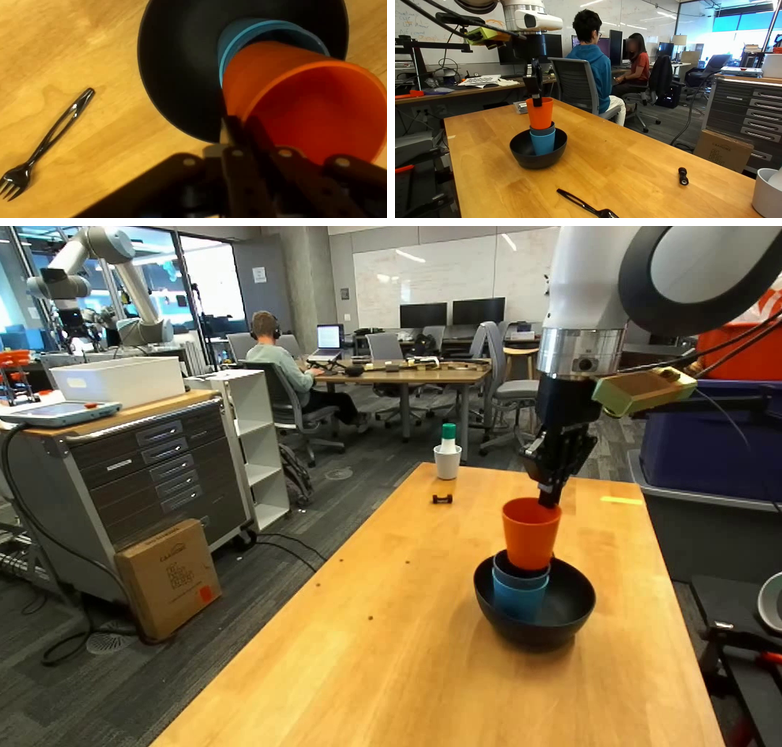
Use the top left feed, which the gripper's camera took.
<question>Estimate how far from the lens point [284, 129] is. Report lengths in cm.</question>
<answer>24 cm, roughly.</answer>
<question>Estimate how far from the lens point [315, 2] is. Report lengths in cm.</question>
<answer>29 cm, roughly.</answer>
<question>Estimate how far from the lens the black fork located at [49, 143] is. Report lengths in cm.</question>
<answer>36 cm, roughly.</answer>
